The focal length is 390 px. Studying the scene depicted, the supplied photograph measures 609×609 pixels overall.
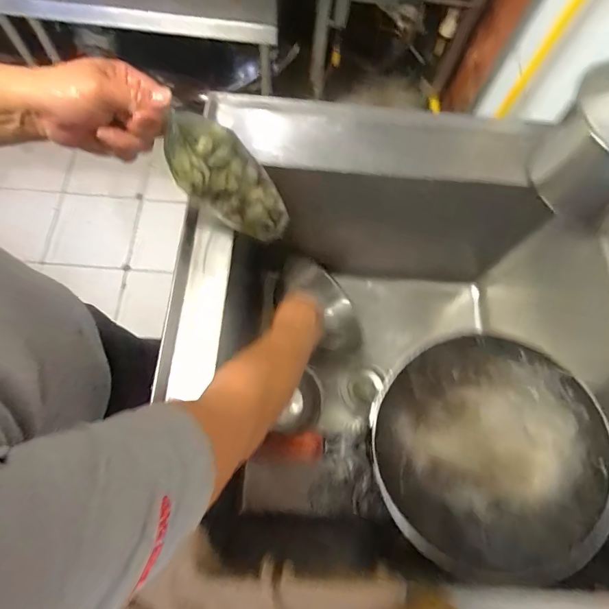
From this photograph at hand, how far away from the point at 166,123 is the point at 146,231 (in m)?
1.293

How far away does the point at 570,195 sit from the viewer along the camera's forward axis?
21.54 inches

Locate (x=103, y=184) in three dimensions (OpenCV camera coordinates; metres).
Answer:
(-0.819, -0.491, 1.606)

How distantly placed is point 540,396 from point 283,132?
1.696 feet

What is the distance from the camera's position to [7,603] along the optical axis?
0.156 meters

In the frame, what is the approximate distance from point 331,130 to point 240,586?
1.942 ft

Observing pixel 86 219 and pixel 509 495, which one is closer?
pixel 509 495

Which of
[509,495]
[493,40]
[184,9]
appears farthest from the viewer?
[493,40]

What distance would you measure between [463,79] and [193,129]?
58.22 inches

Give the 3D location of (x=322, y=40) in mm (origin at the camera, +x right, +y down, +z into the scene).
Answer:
(66, -955, 1425)

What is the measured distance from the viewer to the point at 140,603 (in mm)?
378

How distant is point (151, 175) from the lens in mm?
1622

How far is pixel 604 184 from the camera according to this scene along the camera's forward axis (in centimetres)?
49.6

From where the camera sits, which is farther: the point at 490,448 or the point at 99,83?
the point at 490,448

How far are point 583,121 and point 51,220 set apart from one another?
5.508 feet

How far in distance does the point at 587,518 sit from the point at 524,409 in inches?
5.38

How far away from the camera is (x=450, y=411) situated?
54.4 centimetres

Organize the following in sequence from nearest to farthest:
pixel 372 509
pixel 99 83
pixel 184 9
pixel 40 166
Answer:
pixel 99 83
pixel 372 509
pixel 184 9
pixel 40 166

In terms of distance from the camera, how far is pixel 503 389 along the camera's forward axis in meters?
0.528

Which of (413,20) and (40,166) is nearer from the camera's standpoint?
(413,20)

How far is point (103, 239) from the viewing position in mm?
1543

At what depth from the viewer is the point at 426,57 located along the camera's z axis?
1.552m

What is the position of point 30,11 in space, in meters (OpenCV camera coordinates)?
(-0.846, -0.905, 1.214)
